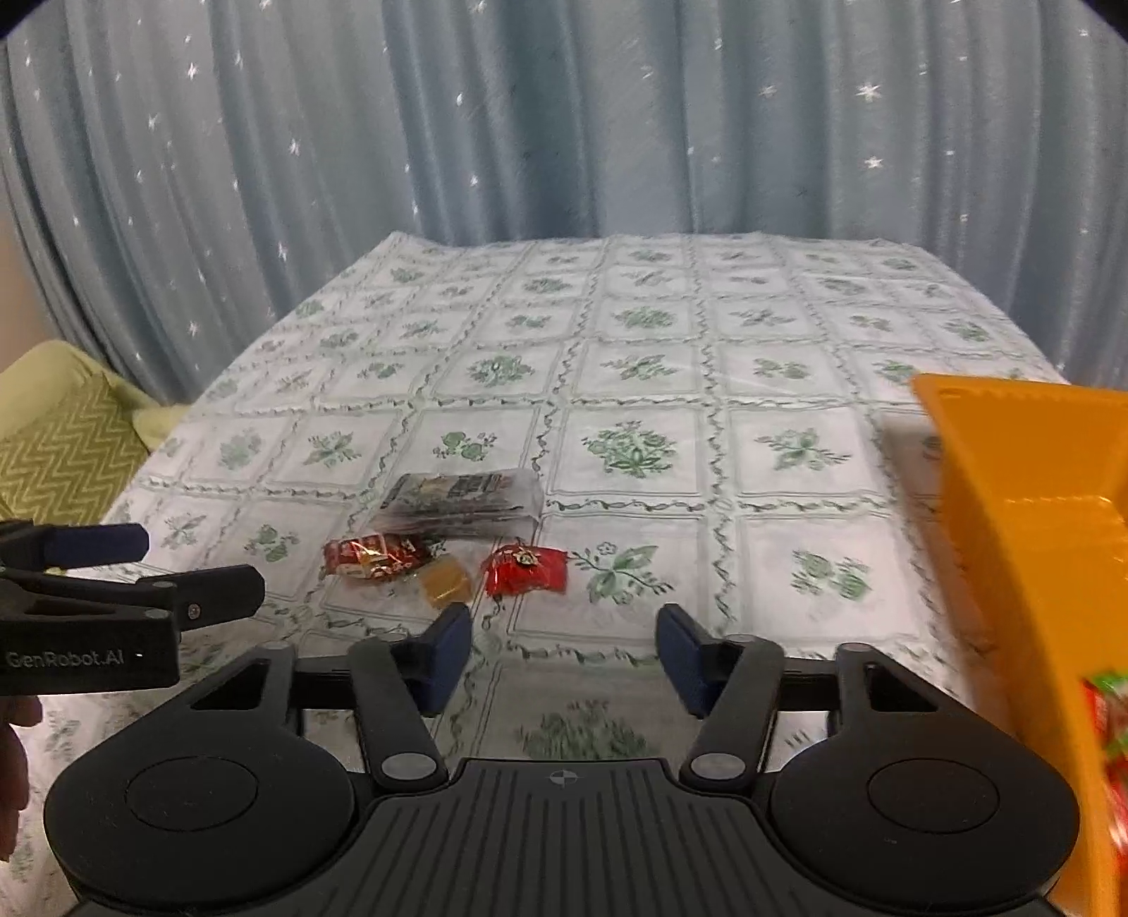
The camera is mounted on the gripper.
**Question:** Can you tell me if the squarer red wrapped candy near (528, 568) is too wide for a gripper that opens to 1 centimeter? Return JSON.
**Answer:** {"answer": true}

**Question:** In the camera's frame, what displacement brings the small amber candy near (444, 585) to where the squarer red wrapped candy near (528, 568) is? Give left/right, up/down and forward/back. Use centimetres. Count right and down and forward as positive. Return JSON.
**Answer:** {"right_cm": 3.9, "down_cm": -1.0, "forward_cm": -0.5}

